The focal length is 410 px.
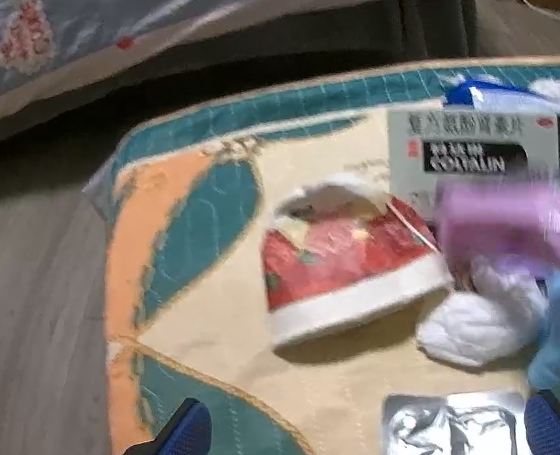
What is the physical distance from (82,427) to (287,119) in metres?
0.43

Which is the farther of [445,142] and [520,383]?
[445,142]

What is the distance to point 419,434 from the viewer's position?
15.2 centimetres

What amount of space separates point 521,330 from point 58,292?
2.062ft

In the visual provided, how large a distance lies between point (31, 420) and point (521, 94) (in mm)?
661

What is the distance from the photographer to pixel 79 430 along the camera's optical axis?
0.43 meters

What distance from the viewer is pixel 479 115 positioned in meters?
0.21

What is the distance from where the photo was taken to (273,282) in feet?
0.68

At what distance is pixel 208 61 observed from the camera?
64.1 centimetres

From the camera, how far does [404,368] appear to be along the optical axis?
7.15 inches

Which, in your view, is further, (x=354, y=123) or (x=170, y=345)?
(x=354, y=123)

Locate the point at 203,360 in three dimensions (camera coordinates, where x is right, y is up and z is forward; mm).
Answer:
(-42, -68, 203)

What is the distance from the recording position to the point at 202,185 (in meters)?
0.30

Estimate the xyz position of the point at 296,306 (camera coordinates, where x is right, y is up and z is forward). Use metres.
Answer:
(0.008, -0.038, 0.198)

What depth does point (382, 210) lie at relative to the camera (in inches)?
8.26

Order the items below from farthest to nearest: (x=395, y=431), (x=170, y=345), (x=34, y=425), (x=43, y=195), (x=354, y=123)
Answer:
(x=43, y=195) → (x=34, y=425) → (x=354, y=123) → (x=170, y=345) → (x=395, y=431)

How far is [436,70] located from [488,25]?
35.84 inches
